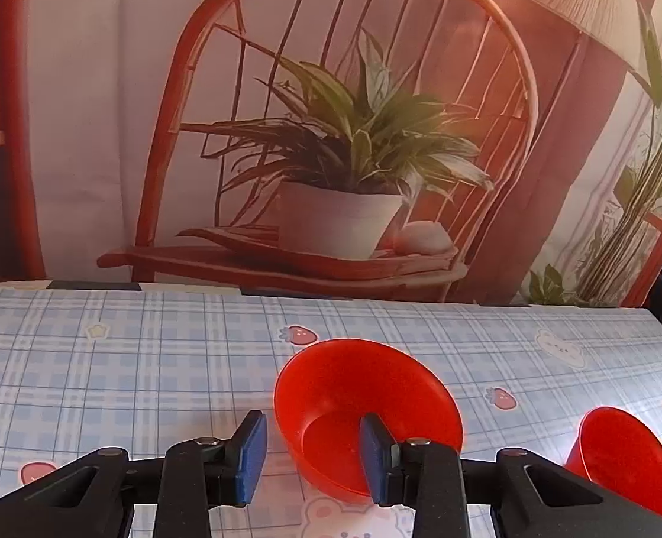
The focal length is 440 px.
How much distance separates the camera from the surface at (449, 502)? In cm, please. Just the number.
7.0
So how far away from us is the surface at (165, 16) in this picture? In cm, please. Just the number.
28.9
what is distance of the surface at (613, 371) to the camera
In cm, please. Just the number.
40.5
How far does the camera sit from the surface at (47, 188)? In cm, please. Just the number.
34.0
Q: distance between the surface at (449, 502) and the surface at (281, 519)? In cm, please. Just the number.
17.8
distance camera the surface at (281, 519)
In cm, please. Just the number.
21.3
From this vantage point, how far off is the surface at (437, 513)? In cm, please. Just the number.
6.6
Length of the straight line joining the surface at (165, 16) and the surface at (39, 435)? In cm, please. Just the number.
31.2
